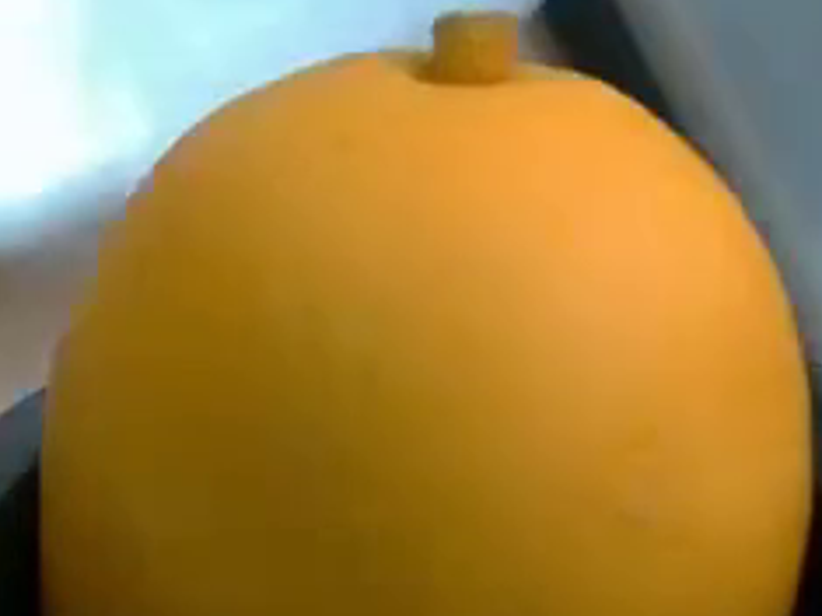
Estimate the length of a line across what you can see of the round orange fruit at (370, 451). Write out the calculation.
Real span ~ 5.3 cm
Endpoints: (43, 451), (809, 451)
Apparent span = 809 - 43 = 766 px
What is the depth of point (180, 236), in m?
0.077
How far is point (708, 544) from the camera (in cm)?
7.0
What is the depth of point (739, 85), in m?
1.230
